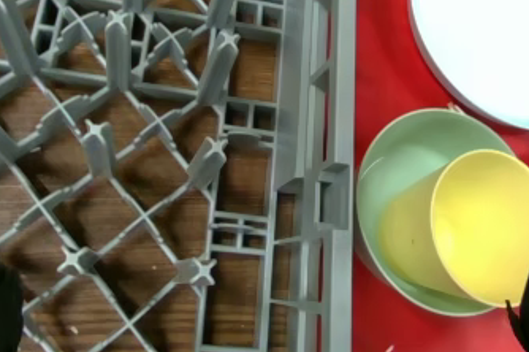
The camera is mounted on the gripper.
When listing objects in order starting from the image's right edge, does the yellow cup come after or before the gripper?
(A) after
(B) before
B
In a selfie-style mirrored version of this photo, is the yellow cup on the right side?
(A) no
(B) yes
A
